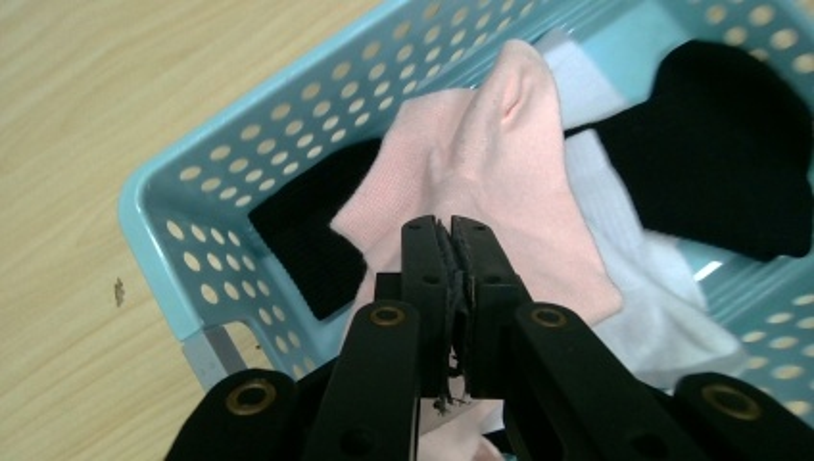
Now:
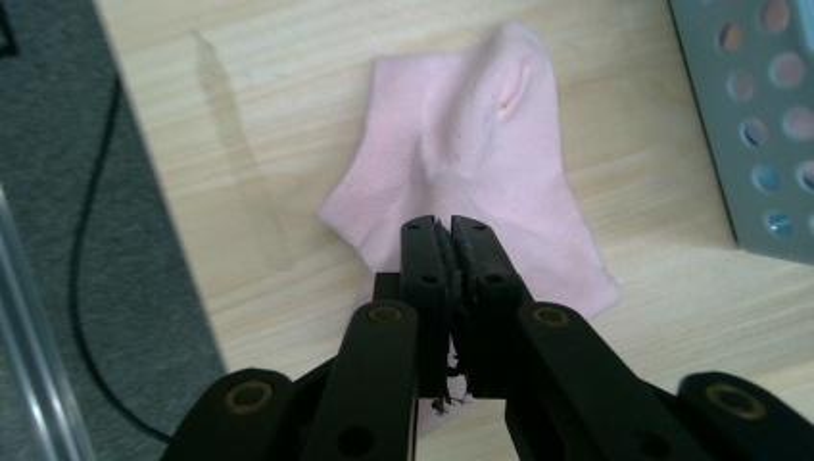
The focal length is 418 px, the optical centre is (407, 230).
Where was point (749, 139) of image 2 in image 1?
out of view
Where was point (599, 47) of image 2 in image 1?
hidden
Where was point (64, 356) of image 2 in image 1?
out of view
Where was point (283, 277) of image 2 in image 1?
out of view
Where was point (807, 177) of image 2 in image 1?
out of view
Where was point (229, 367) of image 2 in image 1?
out of view
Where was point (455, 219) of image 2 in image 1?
on the gripper
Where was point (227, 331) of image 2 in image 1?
out of view
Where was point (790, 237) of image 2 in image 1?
out of view
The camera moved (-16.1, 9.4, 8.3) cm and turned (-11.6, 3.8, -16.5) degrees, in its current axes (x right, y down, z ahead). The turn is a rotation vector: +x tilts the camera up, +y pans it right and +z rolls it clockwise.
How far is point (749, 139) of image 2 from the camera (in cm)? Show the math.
Match in image 1: out of view, so can't triangulate
Depth ≈ 13.1 cm
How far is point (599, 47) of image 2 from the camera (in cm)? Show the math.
Match in image 1: hidden, so can't triangulate
Depth ≈ 14.9 cm
